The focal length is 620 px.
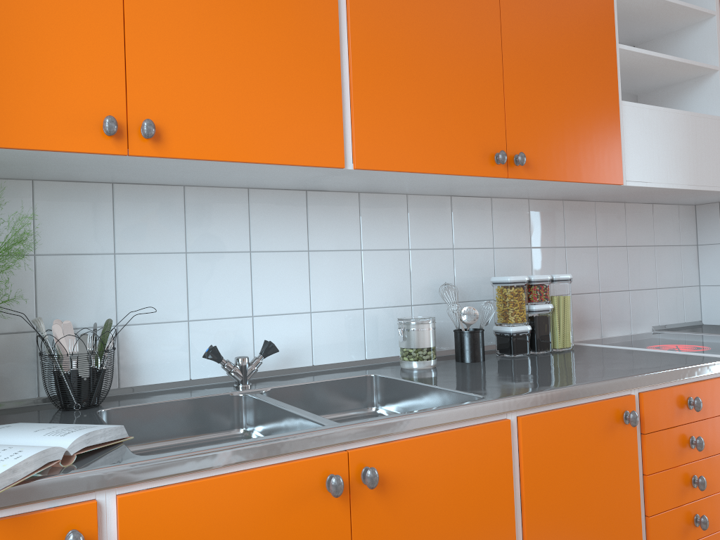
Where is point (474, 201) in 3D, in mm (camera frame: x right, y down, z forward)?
(474, -220, 2220)

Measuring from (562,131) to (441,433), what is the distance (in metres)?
1.12

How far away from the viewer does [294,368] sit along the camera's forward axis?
72.8 inches

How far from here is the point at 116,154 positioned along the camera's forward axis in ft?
4.21

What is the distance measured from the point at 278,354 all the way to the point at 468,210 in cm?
87

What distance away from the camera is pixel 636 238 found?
2.66 m

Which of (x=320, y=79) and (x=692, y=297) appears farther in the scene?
(x=692, y=297)

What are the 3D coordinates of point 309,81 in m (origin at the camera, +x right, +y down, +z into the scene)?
(-0.08, -0.44, 1.51)

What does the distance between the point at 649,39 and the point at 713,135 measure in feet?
1.79

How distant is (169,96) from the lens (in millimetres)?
1341

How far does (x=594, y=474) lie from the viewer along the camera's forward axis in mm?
1489

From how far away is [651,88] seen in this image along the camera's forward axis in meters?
2.61

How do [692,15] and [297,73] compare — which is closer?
[297,73]

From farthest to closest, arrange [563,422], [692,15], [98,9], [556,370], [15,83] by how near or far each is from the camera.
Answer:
[692,15]
[556,370]
[563,422]
[98,9]
[15,83]

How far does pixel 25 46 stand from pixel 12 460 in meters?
0.78

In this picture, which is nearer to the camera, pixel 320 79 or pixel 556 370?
pixel 320 79

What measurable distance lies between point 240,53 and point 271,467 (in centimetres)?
91

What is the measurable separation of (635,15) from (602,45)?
1.55 ft

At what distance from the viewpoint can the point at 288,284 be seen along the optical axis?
6.08 ft

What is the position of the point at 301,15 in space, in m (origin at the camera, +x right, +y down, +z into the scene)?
(-0.10, -0.60, 1.51)

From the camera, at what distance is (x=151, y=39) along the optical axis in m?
1.33

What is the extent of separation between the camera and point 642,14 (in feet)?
7.77

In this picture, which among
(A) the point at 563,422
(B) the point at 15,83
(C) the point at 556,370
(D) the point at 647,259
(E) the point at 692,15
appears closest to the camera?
(B) the point at 15,83
